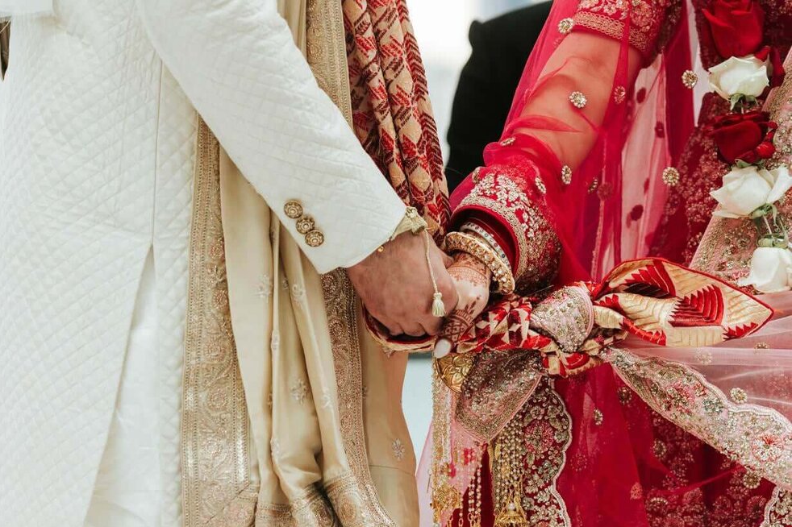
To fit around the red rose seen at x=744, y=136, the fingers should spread 0.05 m.
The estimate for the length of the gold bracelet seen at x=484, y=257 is 0.07 m.
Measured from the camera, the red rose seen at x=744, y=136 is 1.28 m away.
